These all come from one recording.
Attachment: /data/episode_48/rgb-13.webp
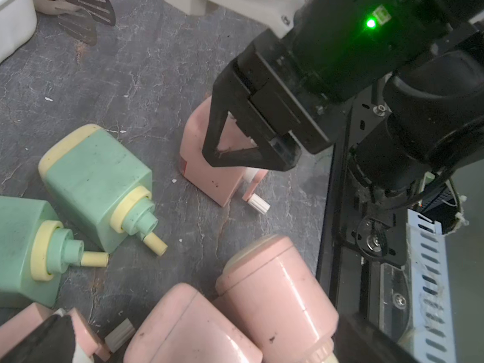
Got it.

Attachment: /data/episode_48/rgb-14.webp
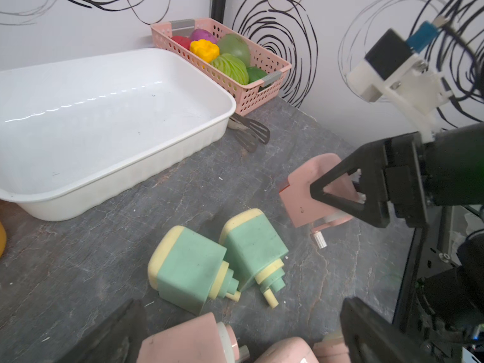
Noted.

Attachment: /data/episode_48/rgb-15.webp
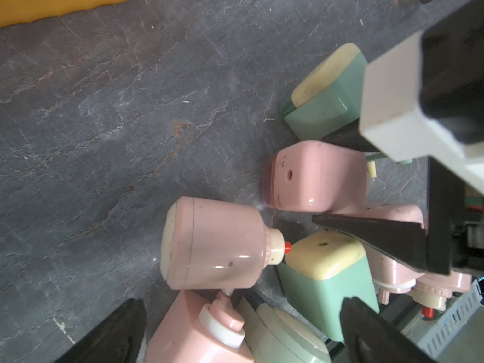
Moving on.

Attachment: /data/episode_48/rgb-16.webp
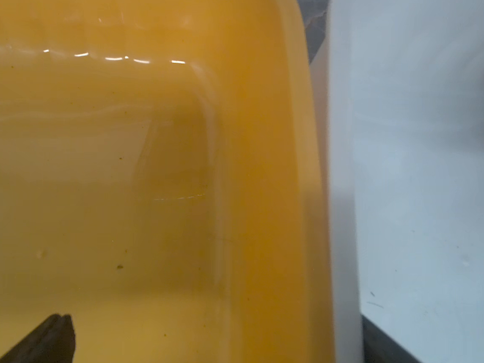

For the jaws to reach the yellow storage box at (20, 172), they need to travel 95mm to the left, 18mm up and 68mm forward.
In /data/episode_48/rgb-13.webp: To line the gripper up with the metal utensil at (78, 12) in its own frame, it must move 86mm up.
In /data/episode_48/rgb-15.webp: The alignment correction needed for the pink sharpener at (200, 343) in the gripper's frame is 25mm to the left and 49mm down.
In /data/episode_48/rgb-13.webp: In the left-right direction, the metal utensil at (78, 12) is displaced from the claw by 153mm to the left.
